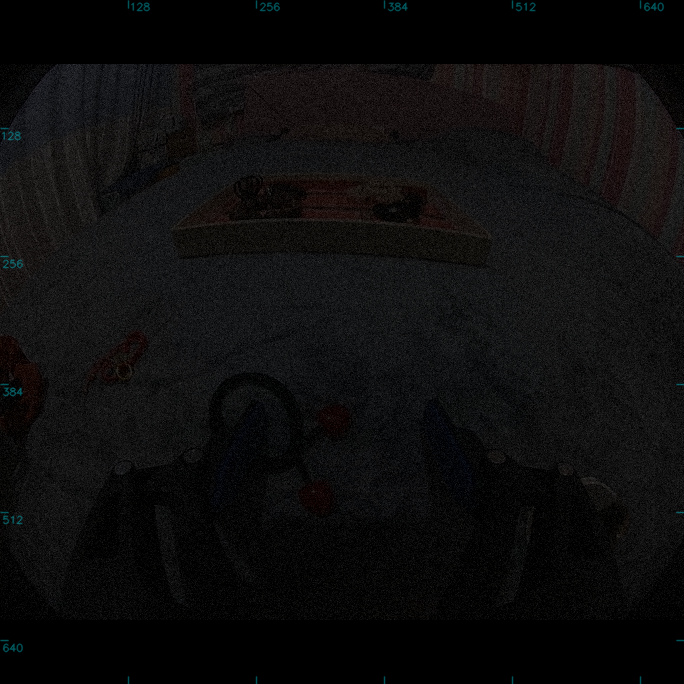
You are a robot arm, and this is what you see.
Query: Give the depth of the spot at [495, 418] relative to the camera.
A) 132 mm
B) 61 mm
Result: A
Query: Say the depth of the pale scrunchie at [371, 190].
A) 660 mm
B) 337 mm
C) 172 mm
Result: B
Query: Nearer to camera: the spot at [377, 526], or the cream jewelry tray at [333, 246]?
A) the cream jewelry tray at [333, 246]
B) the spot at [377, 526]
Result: B
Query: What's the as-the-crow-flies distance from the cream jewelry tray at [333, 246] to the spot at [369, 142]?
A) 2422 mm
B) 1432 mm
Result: B
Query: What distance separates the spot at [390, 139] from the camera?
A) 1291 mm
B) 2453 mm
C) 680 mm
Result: A
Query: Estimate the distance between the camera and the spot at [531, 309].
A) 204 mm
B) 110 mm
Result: A
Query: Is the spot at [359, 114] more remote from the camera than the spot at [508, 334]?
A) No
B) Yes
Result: B
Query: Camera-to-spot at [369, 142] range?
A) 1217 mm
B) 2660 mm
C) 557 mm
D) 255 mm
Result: A
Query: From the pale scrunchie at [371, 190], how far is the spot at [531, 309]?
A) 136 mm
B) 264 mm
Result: B
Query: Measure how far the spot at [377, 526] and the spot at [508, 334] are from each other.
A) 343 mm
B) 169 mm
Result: B
